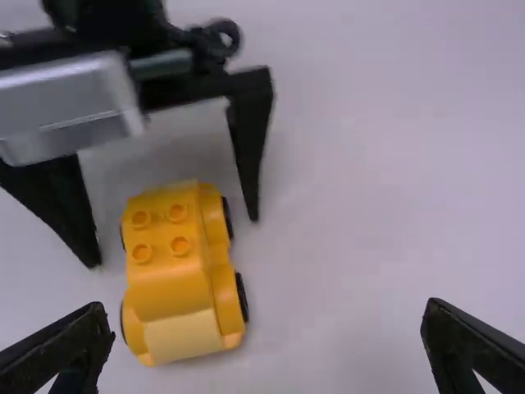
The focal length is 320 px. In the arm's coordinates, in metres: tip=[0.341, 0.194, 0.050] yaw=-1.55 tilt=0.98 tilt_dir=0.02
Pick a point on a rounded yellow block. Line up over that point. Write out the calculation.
Rounded yellow block: at (183, 309)
Going straight down, the gripper lands at: (265, 349)
Error right in the image: about -0.037 m
Error up in the image: about 0.013 m
Image right, in the arm's axes = (cos(yaw), sin(yaw)) = (cos(-1.55), sin(-1.55)) = (0.021, -1.000)
Image up, in the arm's axes = (-sin(yaw), cos(yaw)) = (1.000, 0.021)
Move = error right * image right + error up * image up = -0.037 * (0.021, -1.000) + 0.013 * (1.000, 0.021) = (0.012, 0.037) m
Goal = tip + move = (0.341, 0.194) + (0.012, 0.037) = (0.353, 0.231) m
Distance to move = sqrt(0.012^2 + 0.037^2) = 0.039 m
Already lined up (within 0.02 m)? 0.039 >= 0.02, so no
